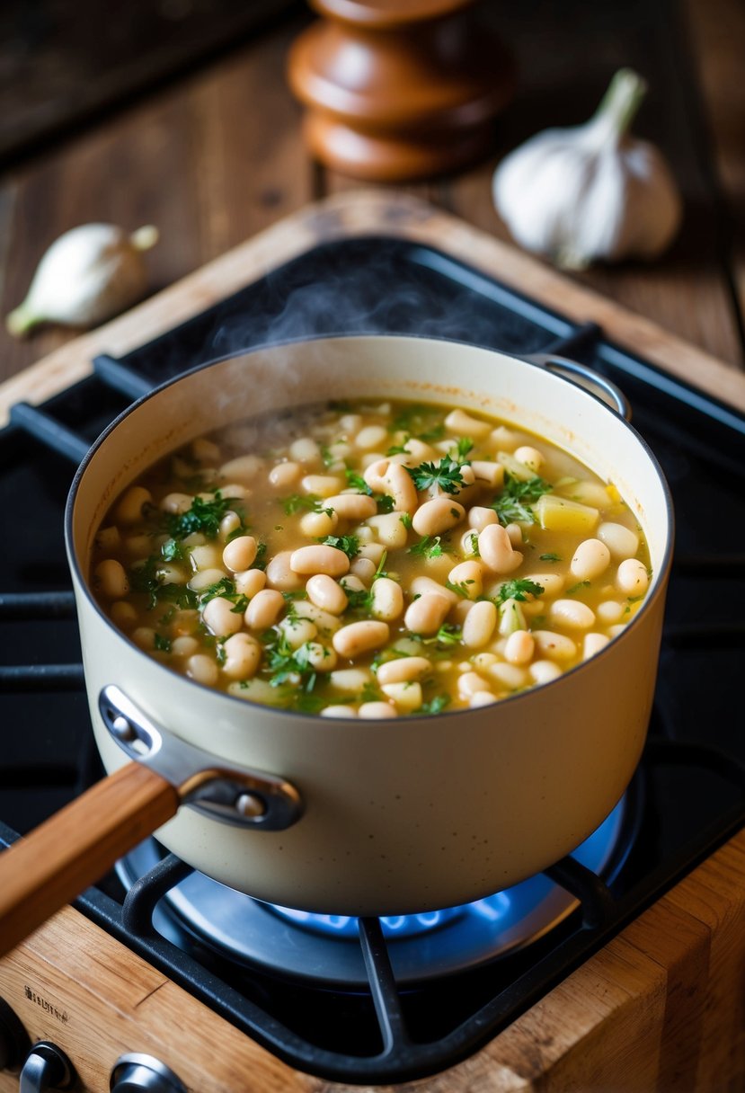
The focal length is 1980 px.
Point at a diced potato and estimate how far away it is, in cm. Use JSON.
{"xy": [565, 515], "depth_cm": 68.1}
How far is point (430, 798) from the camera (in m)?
0.565
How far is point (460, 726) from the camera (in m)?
0.549
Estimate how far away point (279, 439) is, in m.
0.731
